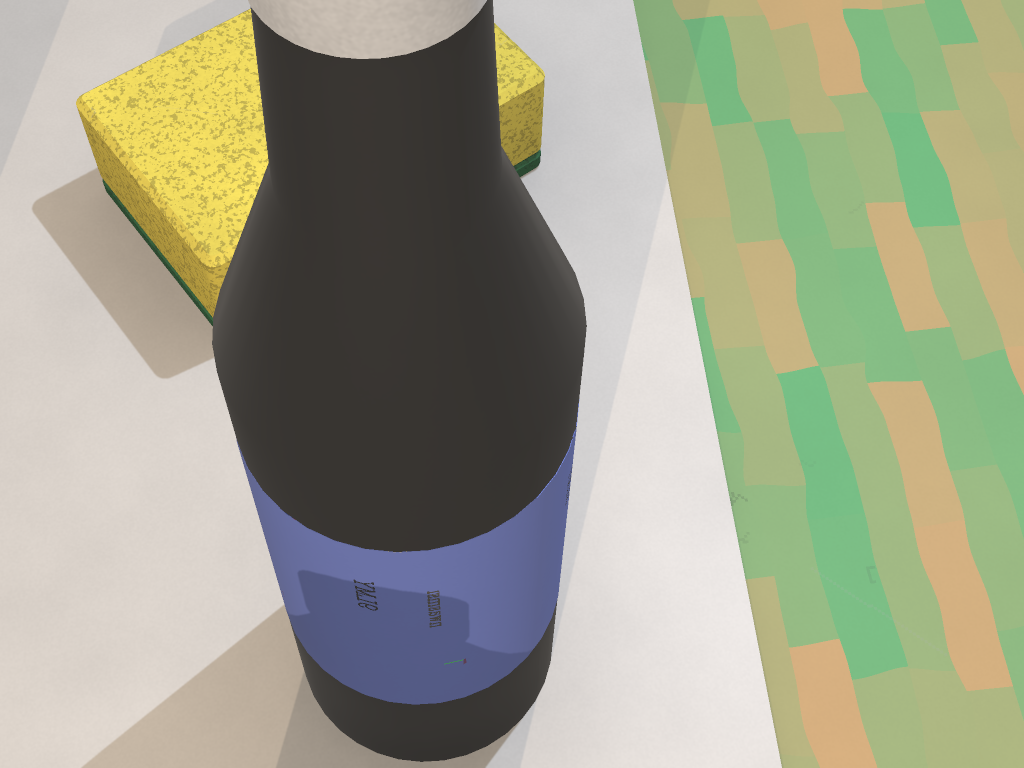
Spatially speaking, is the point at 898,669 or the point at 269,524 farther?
the point at 898,669

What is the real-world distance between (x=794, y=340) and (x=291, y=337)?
22.1 centimetres

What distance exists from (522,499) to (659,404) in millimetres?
153

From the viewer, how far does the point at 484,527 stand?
24.4 cm

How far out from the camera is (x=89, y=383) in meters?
0.39

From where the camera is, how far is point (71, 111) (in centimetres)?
44.1

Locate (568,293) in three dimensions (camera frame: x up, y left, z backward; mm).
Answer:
(14, -9, -232)

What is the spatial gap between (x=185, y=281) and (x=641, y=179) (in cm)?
13.3

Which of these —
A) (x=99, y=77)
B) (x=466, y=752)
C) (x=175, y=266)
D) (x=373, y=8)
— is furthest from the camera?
(x=99, y=77)

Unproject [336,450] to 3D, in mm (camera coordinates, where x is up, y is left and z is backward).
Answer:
(-10, 26, -221)

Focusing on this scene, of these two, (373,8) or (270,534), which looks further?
(270,534)

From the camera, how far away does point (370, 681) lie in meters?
0.30

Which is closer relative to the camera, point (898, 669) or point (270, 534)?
point (270, 534)

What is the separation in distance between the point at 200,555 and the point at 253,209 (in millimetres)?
172

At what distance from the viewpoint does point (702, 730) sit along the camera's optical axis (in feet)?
1.14

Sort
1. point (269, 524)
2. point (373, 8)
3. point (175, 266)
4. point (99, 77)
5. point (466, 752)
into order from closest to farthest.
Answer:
point (373, 8) → point (269, 524) → point (466, 752) → point (175, 266) → point (99, 77)

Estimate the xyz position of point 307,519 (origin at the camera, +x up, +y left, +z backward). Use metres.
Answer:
(-0.022, 0.033, -0.243)

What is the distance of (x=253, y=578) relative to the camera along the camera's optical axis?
36.6cm

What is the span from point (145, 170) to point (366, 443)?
188mm

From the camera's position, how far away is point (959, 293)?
414mm

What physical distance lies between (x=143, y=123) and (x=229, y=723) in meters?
0.16

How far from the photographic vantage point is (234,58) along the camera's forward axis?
40.1 centimetres

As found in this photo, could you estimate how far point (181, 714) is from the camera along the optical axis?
0.35 meters
